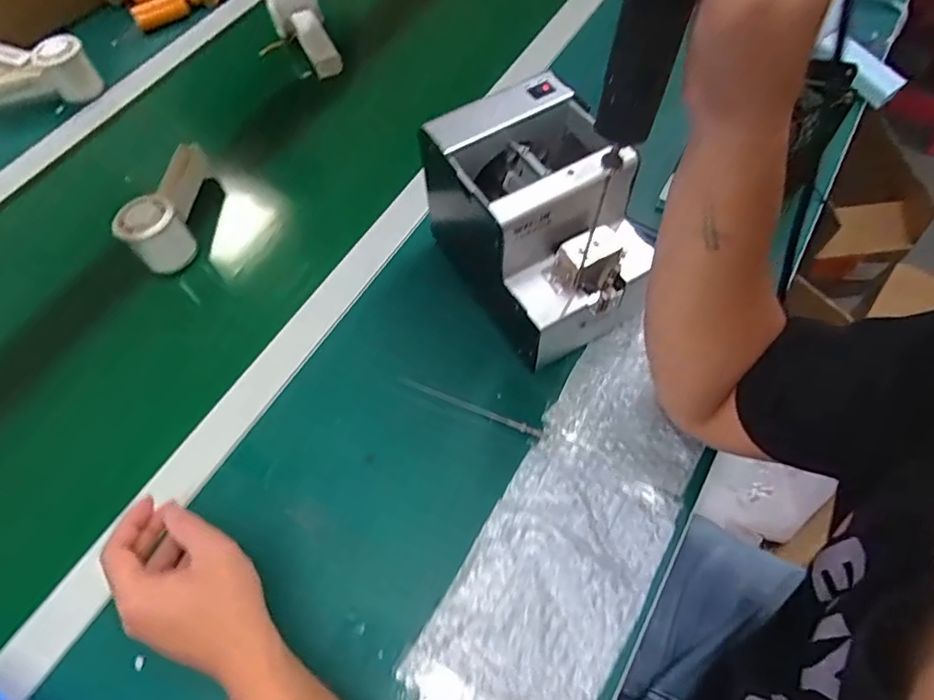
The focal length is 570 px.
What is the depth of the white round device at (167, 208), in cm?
58.4
